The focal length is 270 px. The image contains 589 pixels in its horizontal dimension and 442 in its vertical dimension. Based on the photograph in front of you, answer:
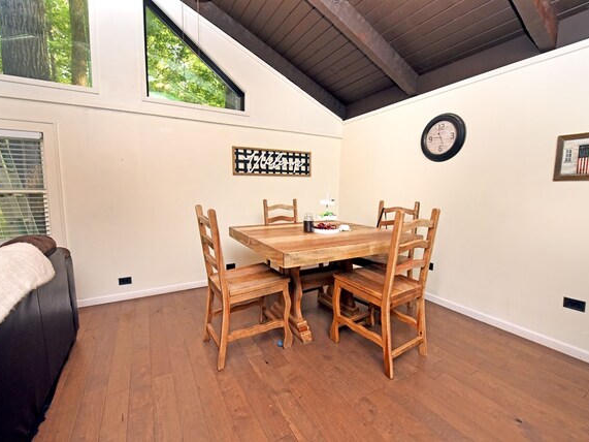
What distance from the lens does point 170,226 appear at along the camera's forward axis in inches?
117

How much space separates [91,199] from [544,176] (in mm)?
3923

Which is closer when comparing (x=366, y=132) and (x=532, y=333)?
(x=532, y=333)

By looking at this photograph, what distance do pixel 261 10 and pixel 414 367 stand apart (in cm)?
357

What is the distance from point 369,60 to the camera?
2.98 meters

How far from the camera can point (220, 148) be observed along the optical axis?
3.12 m

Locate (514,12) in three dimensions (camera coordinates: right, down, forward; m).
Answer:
(1.66, -1.57, 2.00)

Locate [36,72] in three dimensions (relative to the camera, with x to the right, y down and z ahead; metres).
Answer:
(-2.25, -1.29, 2.38)

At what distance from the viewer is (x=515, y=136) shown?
2174 mm

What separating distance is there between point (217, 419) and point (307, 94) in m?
3.59

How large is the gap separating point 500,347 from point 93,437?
2639 mm

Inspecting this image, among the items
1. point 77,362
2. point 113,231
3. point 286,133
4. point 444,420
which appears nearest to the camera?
point 444,420

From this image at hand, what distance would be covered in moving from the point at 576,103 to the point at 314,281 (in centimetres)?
234

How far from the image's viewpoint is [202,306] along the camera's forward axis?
2.70m

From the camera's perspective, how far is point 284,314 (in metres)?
2.01

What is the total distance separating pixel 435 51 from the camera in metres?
2.57

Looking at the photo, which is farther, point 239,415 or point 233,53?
point 233,53

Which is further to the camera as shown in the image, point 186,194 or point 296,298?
point 186,194

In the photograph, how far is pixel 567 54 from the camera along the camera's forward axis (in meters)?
1.88

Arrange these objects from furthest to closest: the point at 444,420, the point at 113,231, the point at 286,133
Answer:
the point at 286,133
the point at 113,231
the point at 444,420

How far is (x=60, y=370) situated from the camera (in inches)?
67.7

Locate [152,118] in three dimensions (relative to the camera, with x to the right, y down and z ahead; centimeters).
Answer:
(-145, -105, 277)

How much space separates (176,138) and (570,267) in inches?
143
